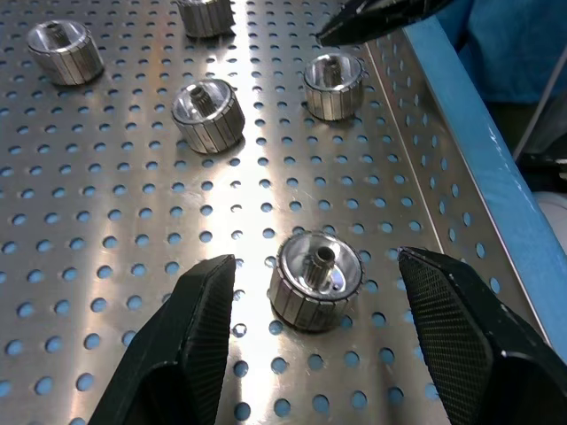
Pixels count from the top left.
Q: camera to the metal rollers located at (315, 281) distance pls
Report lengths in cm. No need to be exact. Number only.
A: 13
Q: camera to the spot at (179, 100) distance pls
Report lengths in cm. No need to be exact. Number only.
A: 19
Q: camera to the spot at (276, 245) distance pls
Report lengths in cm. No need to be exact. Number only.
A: 17
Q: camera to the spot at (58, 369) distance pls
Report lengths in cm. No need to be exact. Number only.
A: 14
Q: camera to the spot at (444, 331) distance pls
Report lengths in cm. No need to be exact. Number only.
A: 8
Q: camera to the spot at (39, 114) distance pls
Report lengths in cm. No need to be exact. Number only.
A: 22
